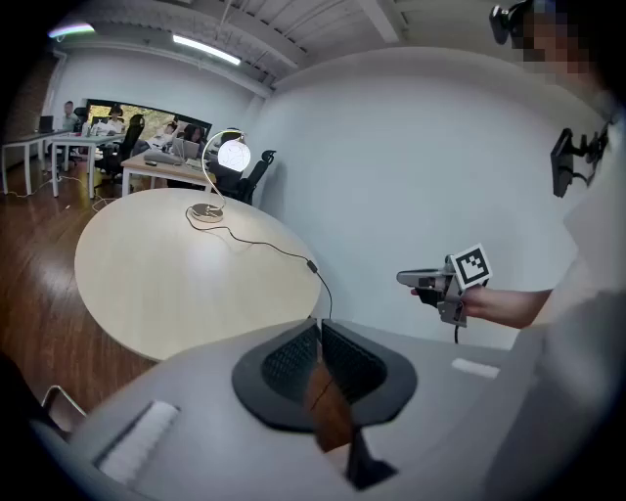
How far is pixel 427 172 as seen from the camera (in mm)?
680

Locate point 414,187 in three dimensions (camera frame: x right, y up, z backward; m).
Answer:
(0.586, 0.371, -0.738)

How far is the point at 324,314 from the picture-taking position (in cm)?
113.1

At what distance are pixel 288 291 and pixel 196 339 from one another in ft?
0.978

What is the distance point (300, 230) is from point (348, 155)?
2.486 ft

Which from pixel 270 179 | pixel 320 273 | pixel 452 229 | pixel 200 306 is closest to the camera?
pixel 200 306

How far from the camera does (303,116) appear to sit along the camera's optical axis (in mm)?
1411

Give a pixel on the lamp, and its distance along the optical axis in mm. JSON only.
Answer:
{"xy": [233, 156], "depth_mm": 459}

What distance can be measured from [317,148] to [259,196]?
3.458ft

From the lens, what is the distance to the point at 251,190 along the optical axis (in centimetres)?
155.9

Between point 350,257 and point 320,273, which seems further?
point 320,273

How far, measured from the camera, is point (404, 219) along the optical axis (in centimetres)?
78.0

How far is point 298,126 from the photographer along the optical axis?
1.451m

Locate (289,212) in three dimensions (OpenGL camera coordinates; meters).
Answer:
(-0.263, 0.381, -1.468)

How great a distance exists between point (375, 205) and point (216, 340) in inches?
39.44

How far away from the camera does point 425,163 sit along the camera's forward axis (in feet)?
2.236

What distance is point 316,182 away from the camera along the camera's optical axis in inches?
48.75

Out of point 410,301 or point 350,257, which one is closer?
point 410,301
